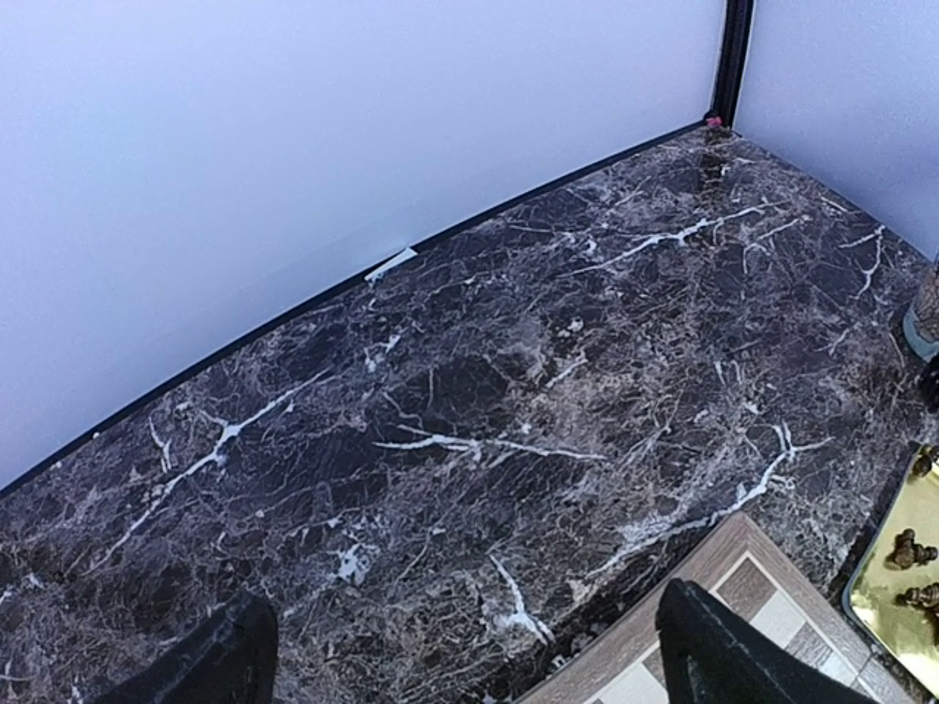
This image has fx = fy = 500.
Q: I'm trying to aim at the gold tray near (x=866, y=593) — tell me the sideways and up/down shift. Give it in meters.
A: 0.283 right, then 0.164 down
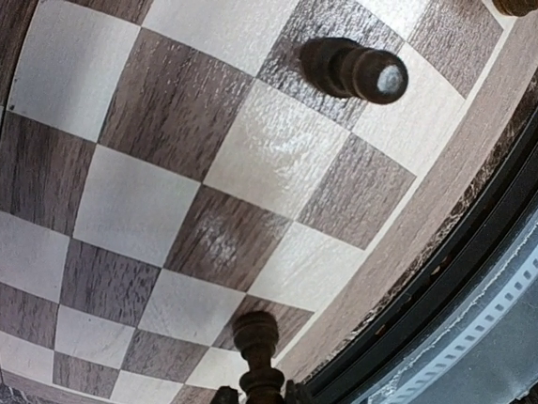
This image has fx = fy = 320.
Q: I'm trying to aim at the pawn near (x=345, y=69) — tell me the sideways and up/down shift. Give it in meters.
A: 0.015 right, then 0.092 up
